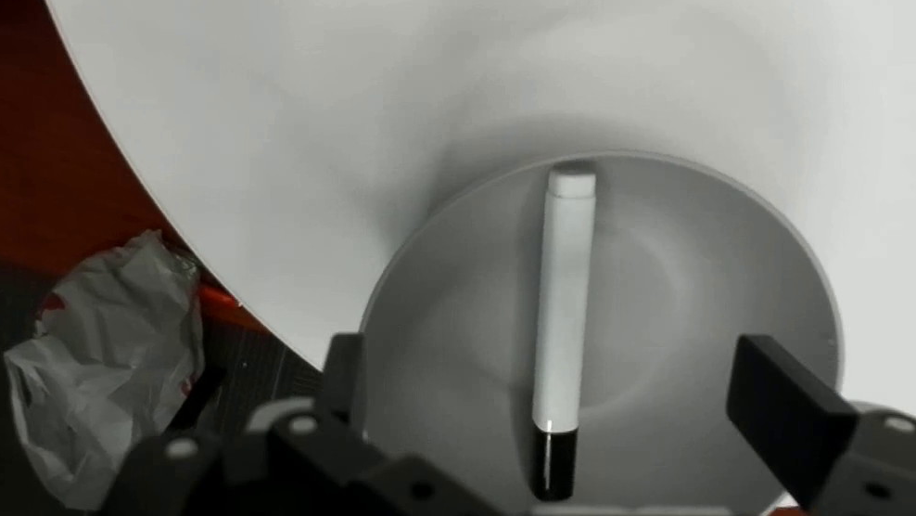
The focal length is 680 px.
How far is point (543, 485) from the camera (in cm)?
28.3
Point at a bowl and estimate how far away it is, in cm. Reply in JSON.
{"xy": [663, 337], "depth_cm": 29.7}
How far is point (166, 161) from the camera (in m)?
0.284
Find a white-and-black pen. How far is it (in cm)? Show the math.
Location: (563, 317)
Endpoints: (536, 332), (583, 336)
Apparent span = √((583 - 536)² + (336 - 332)²) = 47 px
Physical span ≈ 1.8 cm
Distance = focal length · physical span / apparent span = 680 · 1.8 / 47 = 26.0 cm
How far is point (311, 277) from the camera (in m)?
0.303
